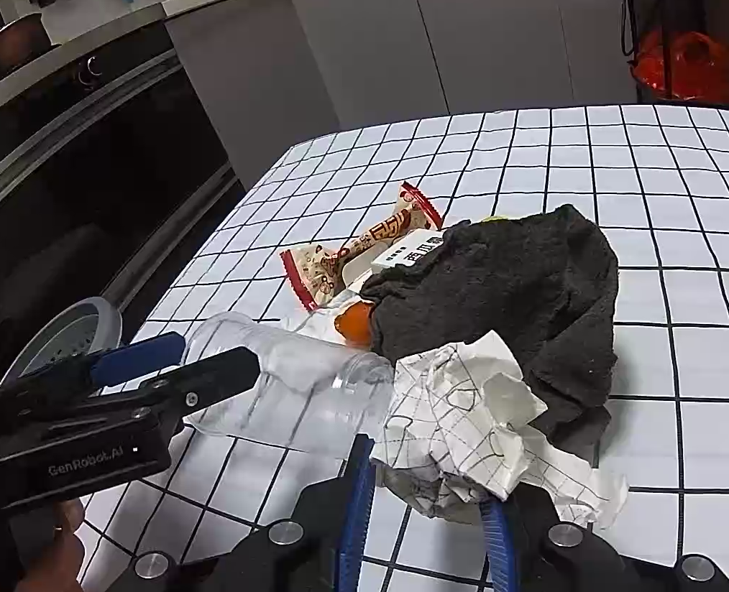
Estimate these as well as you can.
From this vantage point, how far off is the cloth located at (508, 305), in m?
0.190 metres
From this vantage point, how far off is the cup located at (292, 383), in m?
0.198 metres
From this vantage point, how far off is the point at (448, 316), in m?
0.198 metres
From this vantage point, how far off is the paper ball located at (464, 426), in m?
0.102 metres
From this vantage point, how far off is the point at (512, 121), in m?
0.447 metres
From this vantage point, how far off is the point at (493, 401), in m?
0.106 metres
